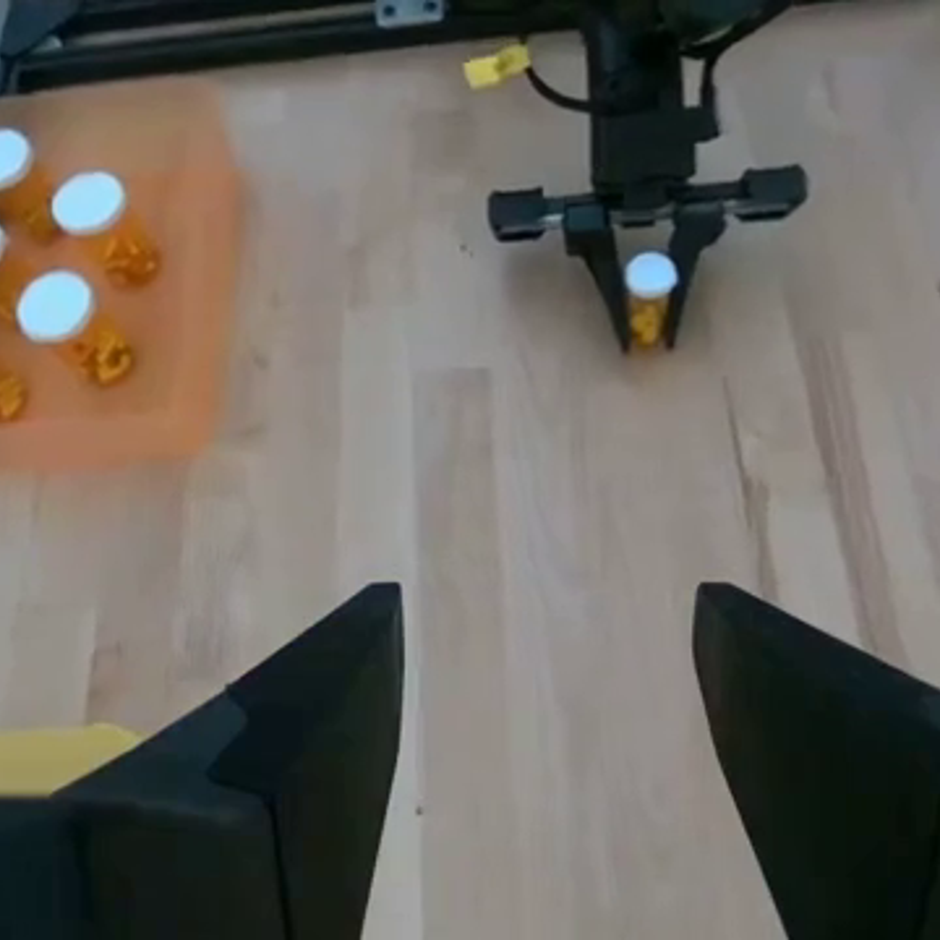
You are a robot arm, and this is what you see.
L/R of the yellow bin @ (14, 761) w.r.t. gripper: Left.
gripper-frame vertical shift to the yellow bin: 21cm down.
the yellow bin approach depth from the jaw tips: 24cm.
